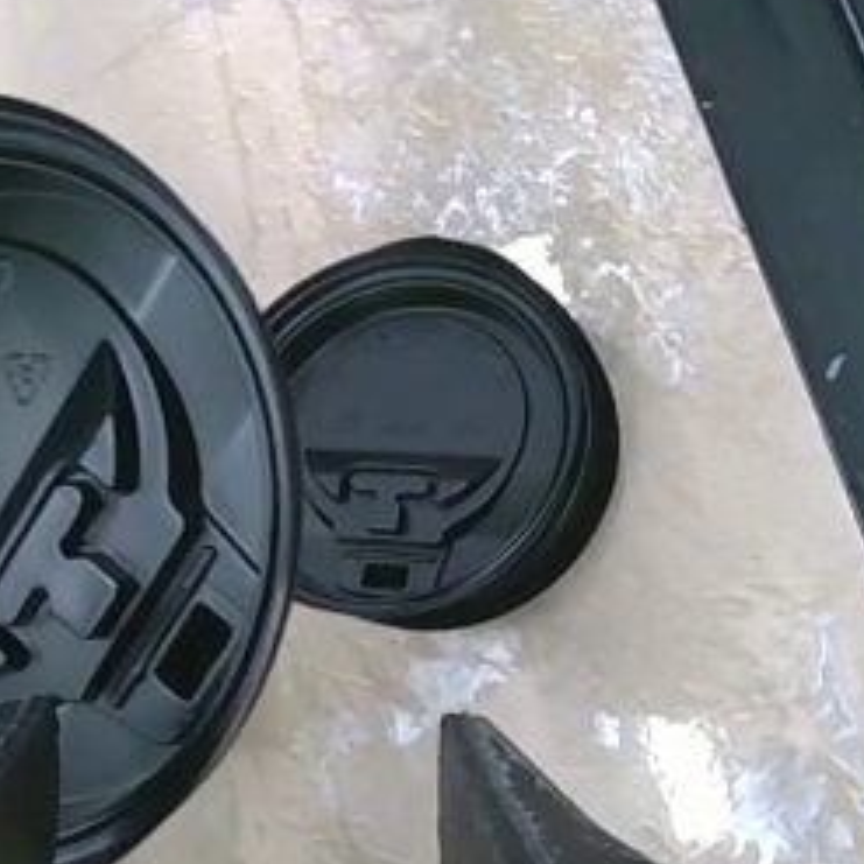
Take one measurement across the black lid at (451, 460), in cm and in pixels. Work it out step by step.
Physical span ≈ 9.2 cm
Edges: (427, 238), (470, 624)
Span in the image = √((470 - 427)² + (624 - 238)²) = 388 px
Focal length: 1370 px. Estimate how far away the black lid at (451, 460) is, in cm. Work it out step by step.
Distance = focal length · physical span / span in the image = 1370 · 9.2 / 388 = 32.5 cm
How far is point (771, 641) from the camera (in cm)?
32.2
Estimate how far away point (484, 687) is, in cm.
35.1
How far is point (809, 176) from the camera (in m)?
0.329
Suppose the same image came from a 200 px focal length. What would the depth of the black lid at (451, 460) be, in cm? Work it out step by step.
Distance = focal length · physical span / span in the image = 200 · 9.2 / 388 = 4.7 cm
